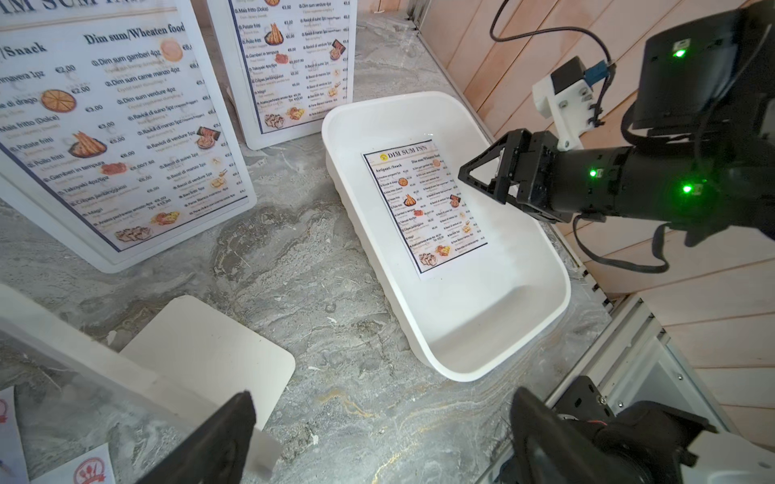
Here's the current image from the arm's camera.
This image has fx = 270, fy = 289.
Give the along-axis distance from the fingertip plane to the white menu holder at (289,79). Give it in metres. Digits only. 0.322
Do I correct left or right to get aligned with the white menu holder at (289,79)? left
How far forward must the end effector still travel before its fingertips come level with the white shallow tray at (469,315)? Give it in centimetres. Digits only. 24.0
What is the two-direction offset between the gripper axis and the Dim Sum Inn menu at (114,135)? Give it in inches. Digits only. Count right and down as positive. -8.1, -2.6
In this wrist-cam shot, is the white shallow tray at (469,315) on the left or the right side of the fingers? right
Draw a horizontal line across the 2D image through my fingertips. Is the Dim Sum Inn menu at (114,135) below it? no
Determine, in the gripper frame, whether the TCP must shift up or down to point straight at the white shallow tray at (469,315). down
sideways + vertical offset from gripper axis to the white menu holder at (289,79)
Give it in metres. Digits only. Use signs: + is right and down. -0.112, -0.110
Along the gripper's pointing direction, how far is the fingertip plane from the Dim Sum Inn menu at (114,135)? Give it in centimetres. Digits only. 16.1
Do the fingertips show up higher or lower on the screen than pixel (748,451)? higher
